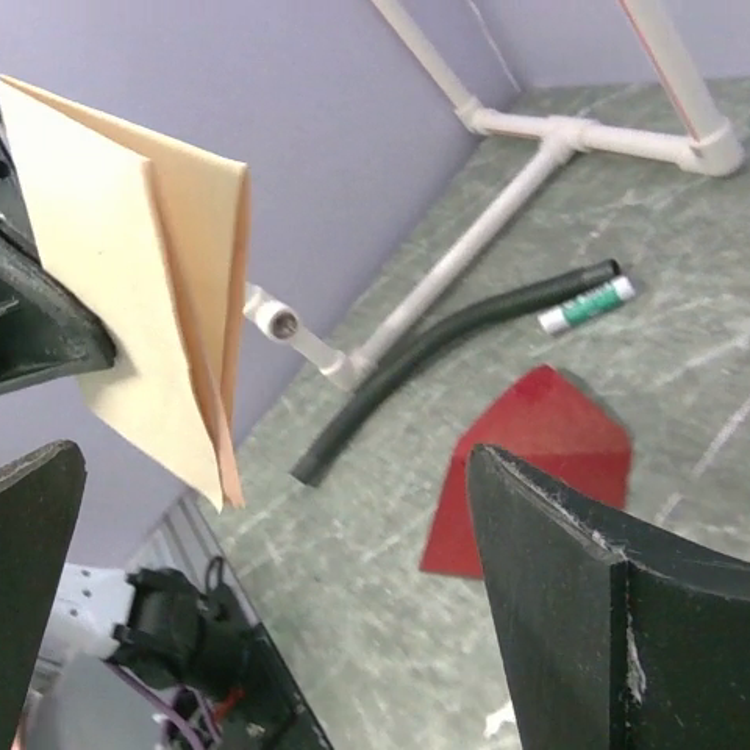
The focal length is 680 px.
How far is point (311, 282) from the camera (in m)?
0.89
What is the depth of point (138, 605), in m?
0.58
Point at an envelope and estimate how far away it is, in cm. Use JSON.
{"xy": [135, 199], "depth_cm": 12.7}
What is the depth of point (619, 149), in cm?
68.1
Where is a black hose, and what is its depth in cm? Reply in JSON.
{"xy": [525, 300], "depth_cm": 64.9}
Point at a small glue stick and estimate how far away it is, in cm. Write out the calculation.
Location: (599, 300)
Opposite edges: (542, 327), (632, 285)
Span in the image = sqrt((632 - 542)**2 + (327 - 285)**2) = 99 px
True span ~ 8.2 cm
Distance from the camera = focal length * true span / span in the image = 680 * 8.2 / 99 = 56.3 cm
